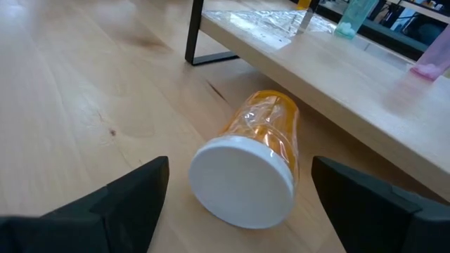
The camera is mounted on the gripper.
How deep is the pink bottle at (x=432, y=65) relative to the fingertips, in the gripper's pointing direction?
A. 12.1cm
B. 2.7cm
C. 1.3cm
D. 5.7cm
A
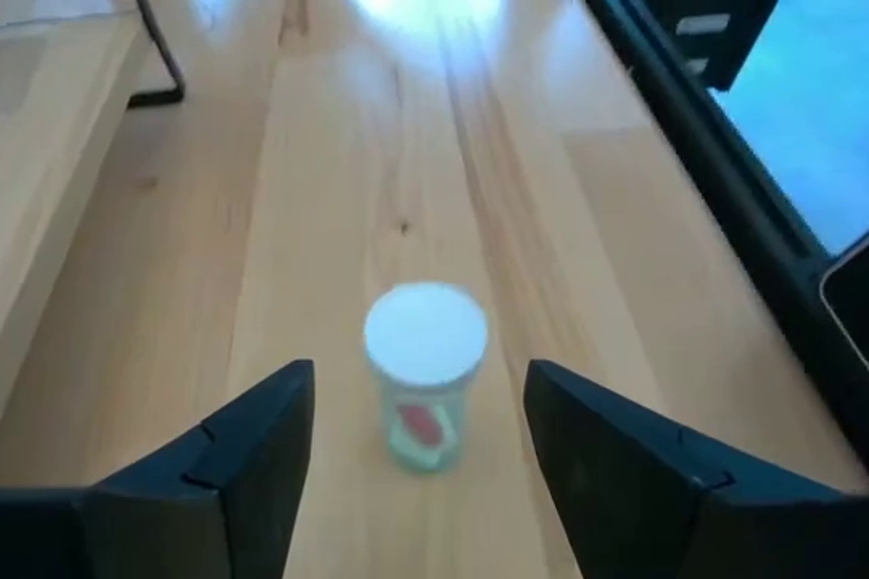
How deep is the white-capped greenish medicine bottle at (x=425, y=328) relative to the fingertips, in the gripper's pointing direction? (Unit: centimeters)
0.9cm.
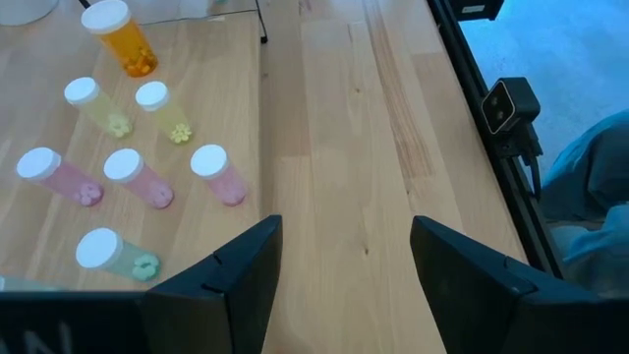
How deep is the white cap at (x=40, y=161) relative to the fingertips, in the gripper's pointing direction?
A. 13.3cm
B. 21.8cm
A
